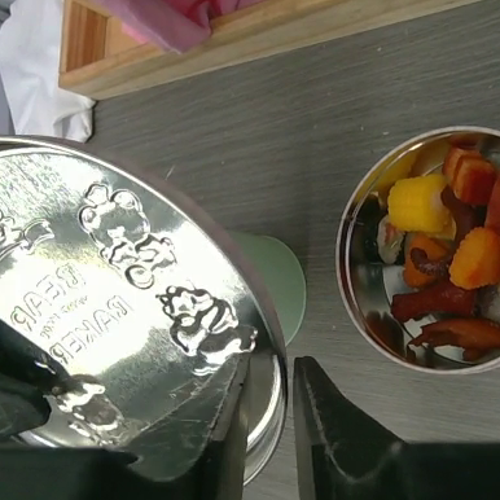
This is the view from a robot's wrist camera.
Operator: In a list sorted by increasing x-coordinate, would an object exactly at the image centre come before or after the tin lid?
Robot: after
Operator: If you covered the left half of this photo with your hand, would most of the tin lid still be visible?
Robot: no
